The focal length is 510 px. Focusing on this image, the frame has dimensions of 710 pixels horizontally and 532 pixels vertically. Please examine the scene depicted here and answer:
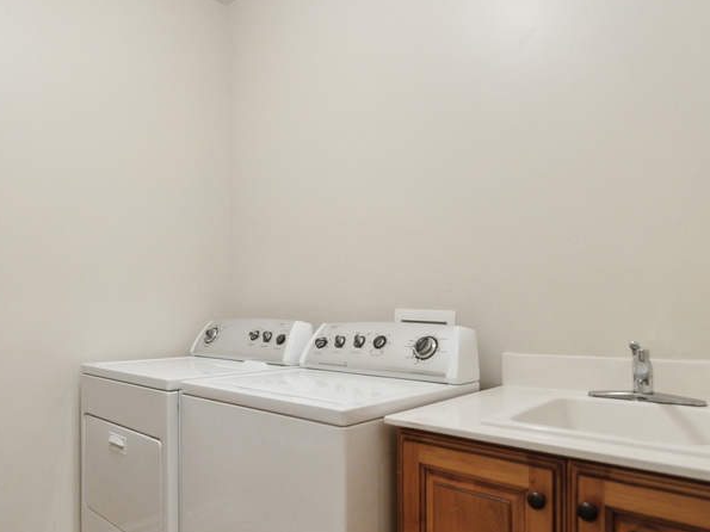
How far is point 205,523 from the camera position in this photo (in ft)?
4.35

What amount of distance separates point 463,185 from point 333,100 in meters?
0.76

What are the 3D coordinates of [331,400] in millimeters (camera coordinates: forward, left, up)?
(1193, 59, -326)

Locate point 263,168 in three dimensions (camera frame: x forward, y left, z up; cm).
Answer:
(250, 45, 46)

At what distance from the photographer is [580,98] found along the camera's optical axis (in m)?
1.57

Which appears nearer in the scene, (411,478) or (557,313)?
(411,478)

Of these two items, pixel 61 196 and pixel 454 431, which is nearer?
pixel 454 431

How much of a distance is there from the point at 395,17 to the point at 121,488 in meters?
1.97

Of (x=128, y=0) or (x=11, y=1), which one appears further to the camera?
(x=128, y=0)

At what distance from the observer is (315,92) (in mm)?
2300

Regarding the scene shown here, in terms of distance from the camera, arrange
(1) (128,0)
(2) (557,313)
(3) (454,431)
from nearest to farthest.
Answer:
(3) (454,431) → (2) (557,313) → (1) (128,0)

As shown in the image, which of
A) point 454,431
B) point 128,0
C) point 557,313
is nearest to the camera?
point 454,431

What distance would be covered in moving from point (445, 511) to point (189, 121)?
2156mm

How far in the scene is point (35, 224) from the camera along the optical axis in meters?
1.92

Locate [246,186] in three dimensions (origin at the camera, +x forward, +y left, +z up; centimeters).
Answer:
(258, 55, 39)

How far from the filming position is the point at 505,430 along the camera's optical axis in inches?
39.7

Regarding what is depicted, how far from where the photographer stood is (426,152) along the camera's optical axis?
1.89 meters

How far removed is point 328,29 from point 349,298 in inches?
45.3

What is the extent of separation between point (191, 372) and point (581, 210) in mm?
1337

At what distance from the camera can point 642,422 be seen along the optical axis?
127cm

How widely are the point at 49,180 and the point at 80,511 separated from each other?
1.33 meters

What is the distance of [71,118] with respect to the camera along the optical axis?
2074 millimetres

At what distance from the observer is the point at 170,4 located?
2490mm
